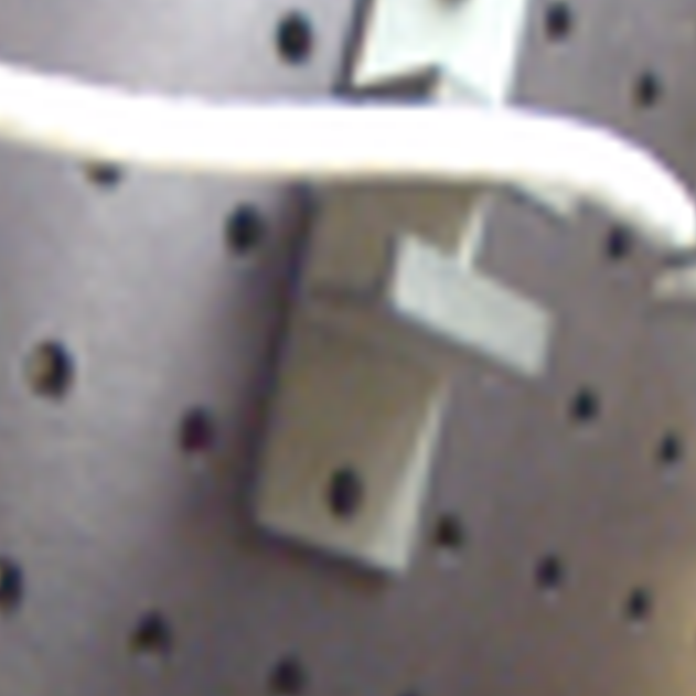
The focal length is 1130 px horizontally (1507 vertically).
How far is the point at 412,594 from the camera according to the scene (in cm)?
19.4

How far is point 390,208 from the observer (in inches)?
7.02

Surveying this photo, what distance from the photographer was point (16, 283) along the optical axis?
0.517ft

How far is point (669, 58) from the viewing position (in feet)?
0.717

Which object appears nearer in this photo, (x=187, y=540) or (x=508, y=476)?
(x=187, y=540)

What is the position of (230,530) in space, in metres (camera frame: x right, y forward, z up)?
(-0.019, 0.176, -0.021)

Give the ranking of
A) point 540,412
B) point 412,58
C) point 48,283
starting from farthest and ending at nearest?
point 540,412 > point 412,58 > point 48,283

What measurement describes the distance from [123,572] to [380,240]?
2.13 inches

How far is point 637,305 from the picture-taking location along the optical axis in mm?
218

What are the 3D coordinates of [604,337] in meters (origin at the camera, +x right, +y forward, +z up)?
(0.049, 0.213, 0.001)

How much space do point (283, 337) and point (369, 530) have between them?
0.028 m

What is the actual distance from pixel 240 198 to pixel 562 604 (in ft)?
0.287

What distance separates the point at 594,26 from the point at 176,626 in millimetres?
113

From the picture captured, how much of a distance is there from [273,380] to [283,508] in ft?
0.050

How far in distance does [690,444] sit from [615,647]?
36 mm

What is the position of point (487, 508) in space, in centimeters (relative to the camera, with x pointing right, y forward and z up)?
(2.5, 20.1, -2.2)

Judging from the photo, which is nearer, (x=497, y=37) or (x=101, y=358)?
(x=101, y=358)

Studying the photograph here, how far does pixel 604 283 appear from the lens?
0.213 metres

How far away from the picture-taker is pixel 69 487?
0.163m

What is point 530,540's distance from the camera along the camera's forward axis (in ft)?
0.677

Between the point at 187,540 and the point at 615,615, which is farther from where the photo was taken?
the point at 615,615

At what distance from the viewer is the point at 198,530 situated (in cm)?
17.4

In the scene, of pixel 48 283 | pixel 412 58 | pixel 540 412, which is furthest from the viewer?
pixel 540 412
